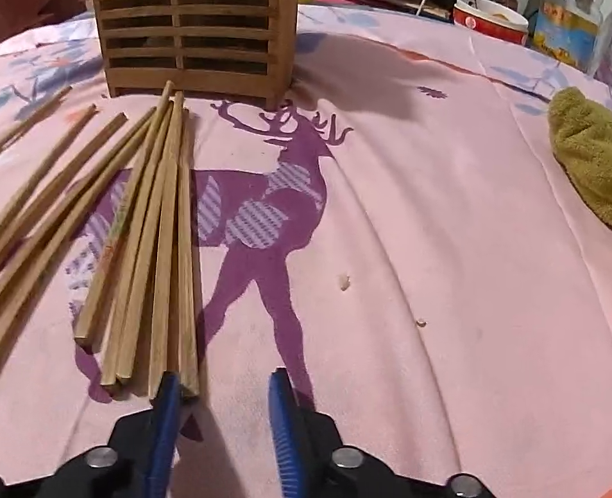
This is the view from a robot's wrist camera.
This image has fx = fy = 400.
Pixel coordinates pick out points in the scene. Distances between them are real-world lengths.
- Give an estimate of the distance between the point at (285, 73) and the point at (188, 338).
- 21.1 centimeters
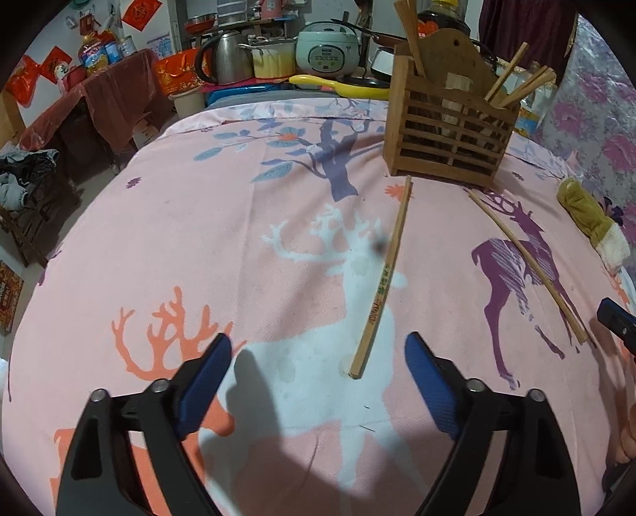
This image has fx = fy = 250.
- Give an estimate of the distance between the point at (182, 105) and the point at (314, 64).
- 131.7 centimeters
